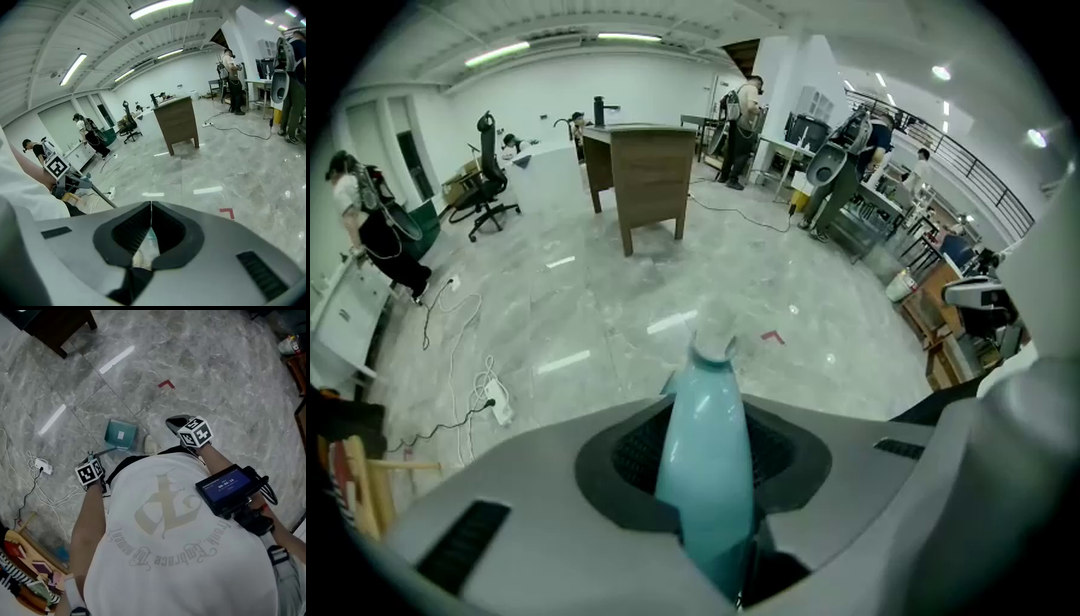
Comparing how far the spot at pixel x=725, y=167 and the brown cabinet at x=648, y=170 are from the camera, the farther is the spot at pixel x=725, y=167.
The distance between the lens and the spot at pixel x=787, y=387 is 0.8 m.
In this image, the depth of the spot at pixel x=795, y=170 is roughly 2.0 m.
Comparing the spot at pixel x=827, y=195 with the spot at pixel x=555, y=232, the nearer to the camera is the spot at pixel x=555, y=232.
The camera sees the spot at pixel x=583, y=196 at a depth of 1.6 m.
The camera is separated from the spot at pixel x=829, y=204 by 1.5 m.
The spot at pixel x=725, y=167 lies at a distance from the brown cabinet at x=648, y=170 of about 2.0 m.
